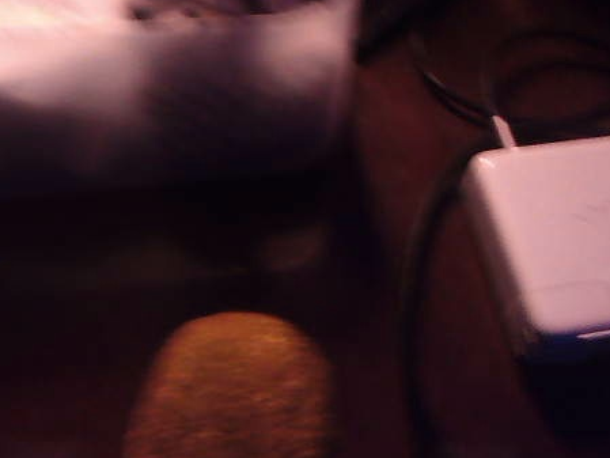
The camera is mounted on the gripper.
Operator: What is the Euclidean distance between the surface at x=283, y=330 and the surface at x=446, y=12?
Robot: 8.3 inches
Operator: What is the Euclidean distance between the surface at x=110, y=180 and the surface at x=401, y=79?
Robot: 5.6 inches
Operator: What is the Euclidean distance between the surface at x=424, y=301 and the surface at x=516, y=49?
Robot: 5.9 inches
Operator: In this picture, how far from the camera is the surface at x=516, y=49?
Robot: 12.0 inches
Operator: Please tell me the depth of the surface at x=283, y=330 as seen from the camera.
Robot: 7.2 inches
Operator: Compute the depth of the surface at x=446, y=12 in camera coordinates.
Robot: 12.4 inches
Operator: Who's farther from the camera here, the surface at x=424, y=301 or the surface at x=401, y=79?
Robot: the surface at x=401, y=79
